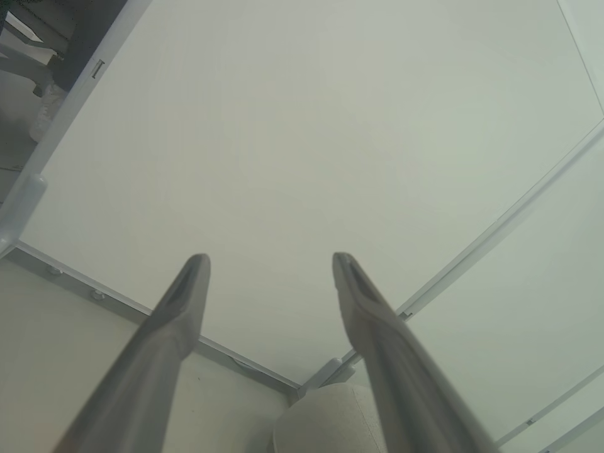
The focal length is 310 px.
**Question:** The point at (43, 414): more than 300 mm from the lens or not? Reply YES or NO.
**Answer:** YES

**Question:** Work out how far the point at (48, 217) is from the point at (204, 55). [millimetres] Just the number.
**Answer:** 456

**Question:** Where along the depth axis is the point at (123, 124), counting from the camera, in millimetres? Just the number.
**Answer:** 547

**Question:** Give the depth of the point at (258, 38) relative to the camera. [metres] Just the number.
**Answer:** 0.539

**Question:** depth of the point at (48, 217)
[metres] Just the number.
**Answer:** 0.587

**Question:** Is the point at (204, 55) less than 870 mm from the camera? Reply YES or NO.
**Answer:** YES

